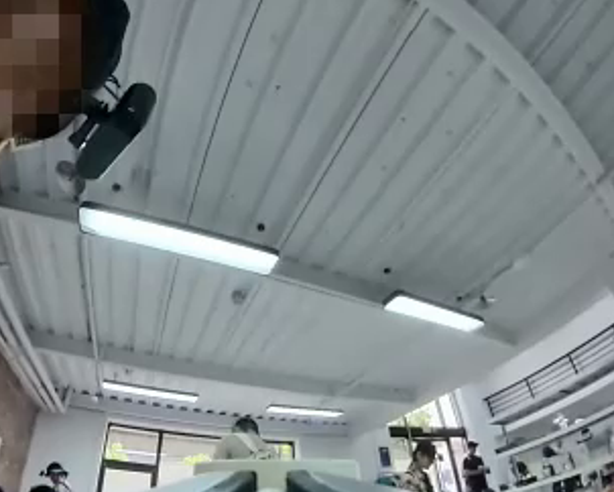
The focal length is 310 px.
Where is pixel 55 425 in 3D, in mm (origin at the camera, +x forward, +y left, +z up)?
(3295, 3962, -2660)

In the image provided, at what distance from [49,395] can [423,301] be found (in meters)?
4.811

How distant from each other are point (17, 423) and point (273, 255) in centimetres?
427.9

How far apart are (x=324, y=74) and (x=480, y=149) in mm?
1150

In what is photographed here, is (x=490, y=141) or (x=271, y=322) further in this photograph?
(x=271, y=322)

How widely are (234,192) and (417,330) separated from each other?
2.595 m

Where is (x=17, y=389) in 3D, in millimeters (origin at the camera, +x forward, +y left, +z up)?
(2646, 3775, -1672)

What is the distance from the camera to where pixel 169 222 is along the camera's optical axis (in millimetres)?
1690

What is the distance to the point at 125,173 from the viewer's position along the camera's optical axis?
5.936ft

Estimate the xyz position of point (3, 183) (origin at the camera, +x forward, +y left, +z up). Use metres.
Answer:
(1.621, 2.112, 0.580)

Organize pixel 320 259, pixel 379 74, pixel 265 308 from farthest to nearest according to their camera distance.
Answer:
pixel 265 308, pixel 320 259, pixel 379 74

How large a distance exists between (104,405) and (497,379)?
9.470 metres

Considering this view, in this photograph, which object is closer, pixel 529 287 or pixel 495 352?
pixel 529 287

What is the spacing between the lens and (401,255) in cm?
259.1

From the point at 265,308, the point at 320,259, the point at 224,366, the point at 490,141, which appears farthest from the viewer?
the point at 224,366

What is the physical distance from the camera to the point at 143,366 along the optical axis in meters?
3.079

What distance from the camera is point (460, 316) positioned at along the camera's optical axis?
8.653 feet

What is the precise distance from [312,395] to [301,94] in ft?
12.056

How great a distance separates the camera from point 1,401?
7.214 ft

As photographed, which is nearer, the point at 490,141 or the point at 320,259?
the point at 490,141

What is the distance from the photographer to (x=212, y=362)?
11.423 ft

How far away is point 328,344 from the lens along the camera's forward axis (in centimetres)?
342.5

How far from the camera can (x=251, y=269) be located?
1.968m
